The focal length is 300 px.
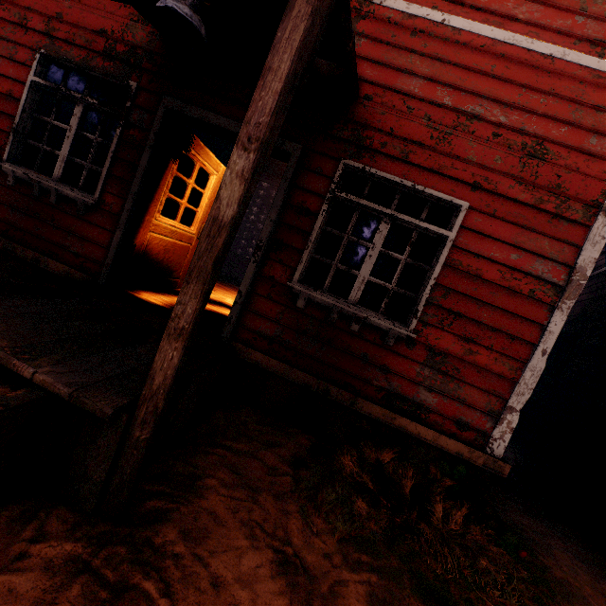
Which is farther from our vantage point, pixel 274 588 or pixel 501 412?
pixel 501 412

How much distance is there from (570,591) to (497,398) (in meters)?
1.67

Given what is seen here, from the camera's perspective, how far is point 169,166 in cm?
377

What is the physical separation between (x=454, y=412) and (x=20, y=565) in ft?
11.4

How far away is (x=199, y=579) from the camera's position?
160 cm

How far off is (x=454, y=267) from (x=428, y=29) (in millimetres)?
2484

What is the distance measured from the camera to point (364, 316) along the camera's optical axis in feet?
10.7

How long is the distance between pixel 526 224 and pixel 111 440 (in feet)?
13.0

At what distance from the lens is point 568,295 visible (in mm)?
3053

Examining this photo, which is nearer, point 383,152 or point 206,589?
point 206,589

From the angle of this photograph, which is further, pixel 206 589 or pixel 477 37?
pixel 477 37

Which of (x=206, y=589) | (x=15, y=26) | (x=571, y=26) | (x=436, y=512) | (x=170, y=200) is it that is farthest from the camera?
(x=170, y=200)

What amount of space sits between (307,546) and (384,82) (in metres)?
4.25

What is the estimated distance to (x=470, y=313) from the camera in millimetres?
3195

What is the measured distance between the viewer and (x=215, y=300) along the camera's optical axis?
537cm

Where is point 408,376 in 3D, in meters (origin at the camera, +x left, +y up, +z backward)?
(-1.15, -0.80, -3.30)

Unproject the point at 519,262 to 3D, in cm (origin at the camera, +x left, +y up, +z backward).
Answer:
(-223, 41, -312)

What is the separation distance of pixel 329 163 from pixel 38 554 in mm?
3703

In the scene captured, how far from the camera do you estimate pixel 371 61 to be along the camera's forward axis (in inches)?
128

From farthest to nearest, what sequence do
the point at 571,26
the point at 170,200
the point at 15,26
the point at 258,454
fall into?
the point at 170,200
the point at 15,26
the point at 571,26
the point at 258,454

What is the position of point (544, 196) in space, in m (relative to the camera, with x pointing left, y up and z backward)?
(-2.45, 1.08, -3.07)

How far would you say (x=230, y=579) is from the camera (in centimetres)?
167

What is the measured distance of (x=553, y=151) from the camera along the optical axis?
3.06 metres
